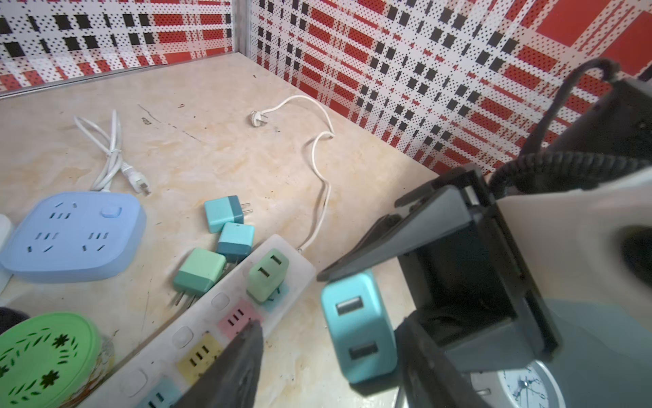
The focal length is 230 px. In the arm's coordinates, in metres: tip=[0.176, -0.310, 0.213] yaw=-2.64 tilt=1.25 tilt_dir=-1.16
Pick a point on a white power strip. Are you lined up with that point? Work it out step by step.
White power strip: at (130, 388)
Spot straight below the gripper: (324, 339)
Gap right in the image ≈ -0.125 m
Gap up in the image ≈ 0.001 m
Image right, in the arm's axes = (cos(yaw), sin(yaw)) = (cos(-2.64), sin(-2.64)) = (-0.877, -0.481)
Image up, in the arm's axes = (-sin(yaw), cos(yaw)) = (0.481, -0.877)
Move = gap right * image right + gap up * image up = -0.125 * (-0.877, -0.481) + 0.001 * (0.481, -0.877) = (0.110, 0.059) m
New position = tip + move = (0.176, -0.310) + (0.110, 0.059) = (0.286, -0.251) m
Distance to move = sqrt(0.110^2 + 0.059^2) = 0.125 m
Lined up (within 0.02 m)? 0.125 >= 0.02, so no
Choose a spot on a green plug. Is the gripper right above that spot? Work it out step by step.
Green plug: at (268, 272)
Spot straight below the gripper: (324, 339)
Gap right in the image ≈ -0.030 m
Gap up in the image ≈ 0.086 m
Image right, in the arm's axes = (cos(yaw), sin(yaw)) = (cos(-2.64), sin(-2.64)) = (-0.877, -0.481)
Image up, in the arm's axes = (-sin(yaw), cos(yaw)) = (0.481, -0.877)
Move = gap right * image right + gap up * image up = -0.030 * (-0.877, -0.481) + 0.086 * (0.481, -0.877) = (0.068, -0.061) m
New position = tip + move = (0.176, -0.310) + (0.068, -0.061) = (0.244, -0.371) m
Distance to move = sqrt(0.068^2 + (-0.061)^2) = 0.091 m
Lined up (within 0.02 m)? 0.091 >= 0.02, so no
